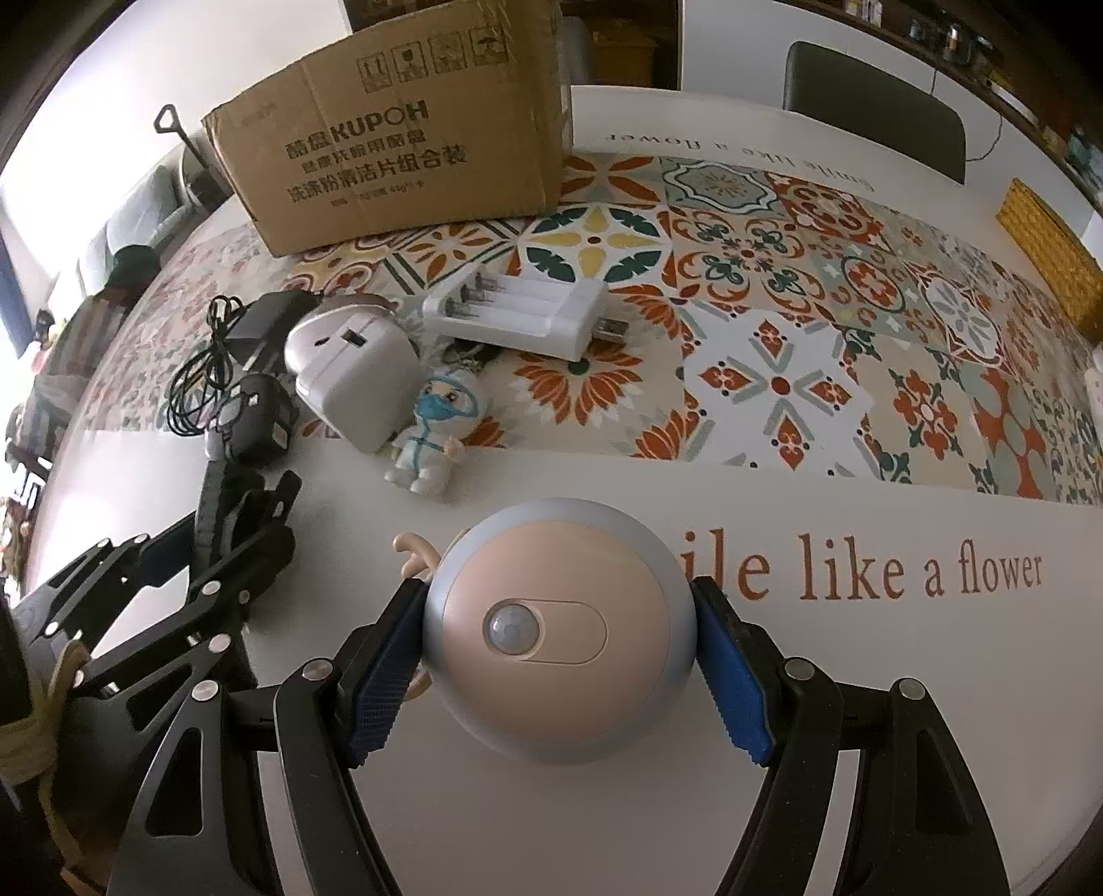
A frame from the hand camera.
physical length of the little masked figurine: 49 mm
